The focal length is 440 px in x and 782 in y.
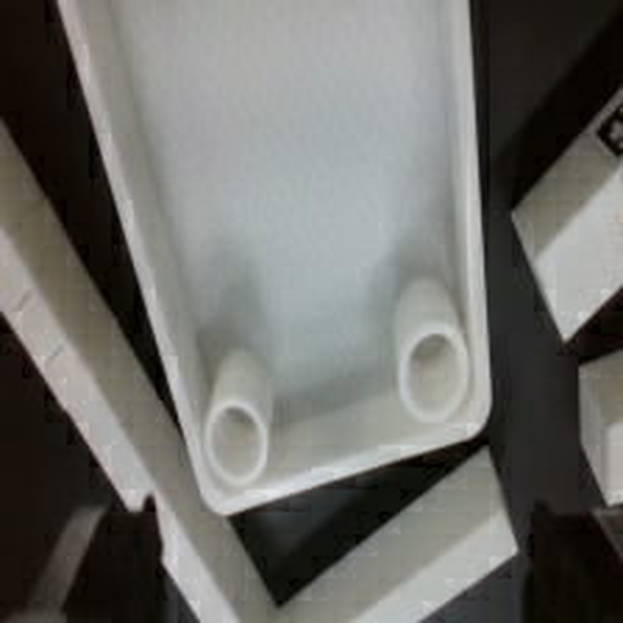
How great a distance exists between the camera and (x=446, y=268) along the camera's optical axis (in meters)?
0.22

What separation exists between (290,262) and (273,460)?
2.49 inches

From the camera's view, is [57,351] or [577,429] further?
[577,429]

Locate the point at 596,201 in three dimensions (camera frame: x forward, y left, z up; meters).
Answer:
(0.184, -0.117, 0.025)

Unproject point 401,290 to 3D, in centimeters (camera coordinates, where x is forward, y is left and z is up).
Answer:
(22.8, -4.5, 0.5)

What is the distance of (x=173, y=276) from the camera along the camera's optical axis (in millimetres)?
225

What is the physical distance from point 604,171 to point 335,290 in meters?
0.12

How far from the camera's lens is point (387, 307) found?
23.1 cm

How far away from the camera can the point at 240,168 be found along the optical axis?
214 mm

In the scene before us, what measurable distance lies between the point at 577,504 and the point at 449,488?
0.267 feet

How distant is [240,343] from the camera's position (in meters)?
0.24

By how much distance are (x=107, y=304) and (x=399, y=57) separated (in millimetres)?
168

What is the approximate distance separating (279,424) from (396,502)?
0.254 feet

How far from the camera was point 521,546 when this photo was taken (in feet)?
0.91

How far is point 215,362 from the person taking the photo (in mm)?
244

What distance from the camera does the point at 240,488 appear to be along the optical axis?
235 millimetres

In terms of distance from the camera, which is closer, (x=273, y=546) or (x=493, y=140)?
(x=493, y=140)

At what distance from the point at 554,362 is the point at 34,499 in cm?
31.4

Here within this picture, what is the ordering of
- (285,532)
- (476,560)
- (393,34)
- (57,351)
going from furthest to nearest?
(285,532), (476,560), (57,351), (393,34)

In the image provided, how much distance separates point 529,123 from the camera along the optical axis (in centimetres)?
20.6

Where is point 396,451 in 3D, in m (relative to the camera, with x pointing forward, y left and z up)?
(0.222, -0.041, -0.041)

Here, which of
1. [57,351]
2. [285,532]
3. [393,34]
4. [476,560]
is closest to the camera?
[393,34]

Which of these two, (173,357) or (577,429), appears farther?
(577,429)
